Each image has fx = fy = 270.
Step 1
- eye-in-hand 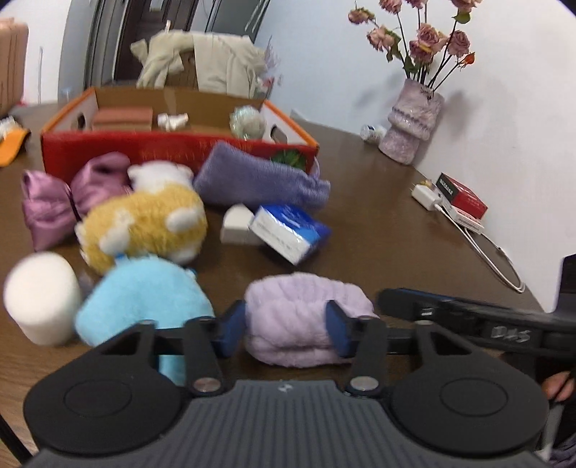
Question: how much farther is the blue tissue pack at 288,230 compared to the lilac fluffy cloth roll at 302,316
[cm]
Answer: 6.9 cm.

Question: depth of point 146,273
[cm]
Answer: 14.6 cm.

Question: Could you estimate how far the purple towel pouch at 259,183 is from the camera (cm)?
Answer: 24.2 cm.

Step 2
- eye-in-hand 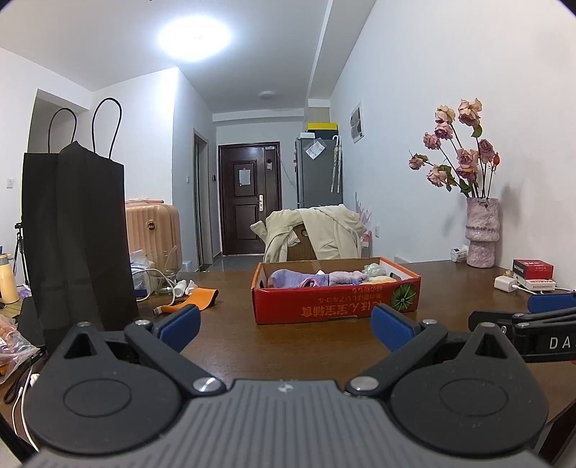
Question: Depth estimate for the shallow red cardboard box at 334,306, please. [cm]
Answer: 47.4 cm.

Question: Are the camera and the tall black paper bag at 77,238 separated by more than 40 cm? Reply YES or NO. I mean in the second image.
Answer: NO.

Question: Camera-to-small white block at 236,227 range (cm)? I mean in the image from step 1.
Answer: 23.4 cm.

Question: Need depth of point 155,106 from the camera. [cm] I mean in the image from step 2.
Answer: 261.1 cm.

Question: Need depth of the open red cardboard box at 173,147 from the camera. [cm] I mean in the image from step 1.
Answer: 24.5 cm.

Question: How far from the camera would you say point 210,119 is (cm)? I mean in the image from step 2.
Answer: 429.5 cm.

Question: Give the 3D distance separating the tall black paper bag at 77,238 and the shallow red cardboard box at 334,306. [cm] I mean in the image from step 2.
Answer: 43.3 cm.

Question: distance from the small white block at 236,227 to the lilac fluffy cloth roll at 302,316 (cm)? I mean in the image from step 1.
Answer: 11.9 cm.

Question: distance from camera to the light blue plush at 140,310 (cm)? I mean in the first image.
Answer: 13.1 cm.

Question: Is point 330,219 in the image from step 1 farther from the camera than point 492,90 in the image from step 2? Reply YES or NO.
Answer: NO.

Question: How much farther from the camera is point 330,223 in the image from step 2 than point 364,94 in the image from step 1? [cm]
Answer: 46.2 cm.

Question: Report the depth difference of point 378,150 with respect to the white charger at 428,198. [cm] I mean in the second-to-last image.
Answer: 25.2 cm.

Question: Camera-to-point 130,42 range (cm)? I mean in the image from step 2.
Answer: 180.3 cm.

